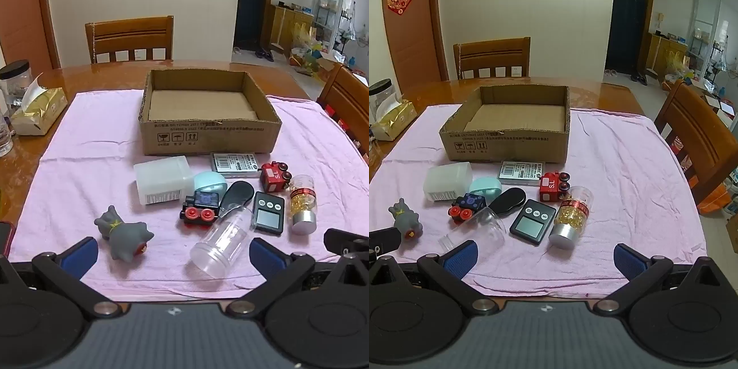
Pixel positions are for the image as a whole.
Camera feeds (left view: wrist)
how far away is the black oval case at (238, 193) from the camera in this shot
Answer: 0.357 m
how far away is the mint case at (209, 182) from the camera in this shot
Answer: 0.356 m
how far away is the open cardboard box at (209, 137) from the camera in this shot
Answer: 0.392 m
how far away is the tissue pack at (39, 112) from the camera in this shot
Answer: 0.426 m
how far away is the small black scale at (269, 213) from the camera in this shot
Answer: 0.339 m
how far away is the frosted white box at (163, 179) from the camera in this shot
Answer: 0.331 m
